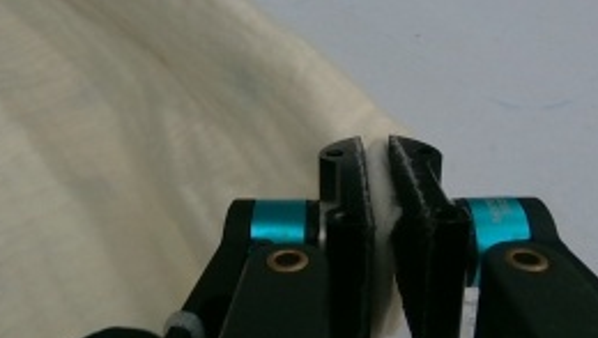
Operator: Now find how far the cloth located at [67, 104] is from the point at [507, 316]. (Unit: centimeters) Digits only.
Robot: 18.1
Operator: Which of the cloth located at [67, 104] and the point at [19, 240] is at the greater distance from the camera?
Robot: cloth located at [67, 104]
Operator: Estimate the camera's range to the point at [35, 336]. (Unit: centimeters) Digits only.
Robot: 14.1
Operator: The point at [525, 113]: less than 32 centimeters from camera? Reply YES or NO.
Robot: YES.
